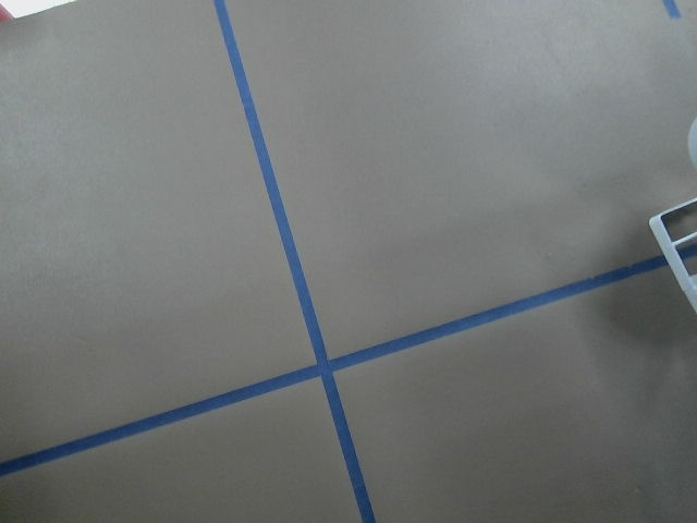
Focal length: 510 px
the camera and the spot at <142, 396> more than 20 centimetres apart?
yes

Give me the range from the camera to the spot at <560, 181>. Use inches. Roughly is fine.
17

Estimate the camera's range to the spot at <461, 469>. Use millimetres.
397

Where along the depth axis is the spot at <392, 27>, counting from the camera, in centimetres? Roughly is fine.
47

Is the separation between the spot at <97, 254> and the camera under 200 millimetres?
no

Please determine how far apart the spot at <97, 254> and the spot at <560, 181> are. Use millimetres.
406

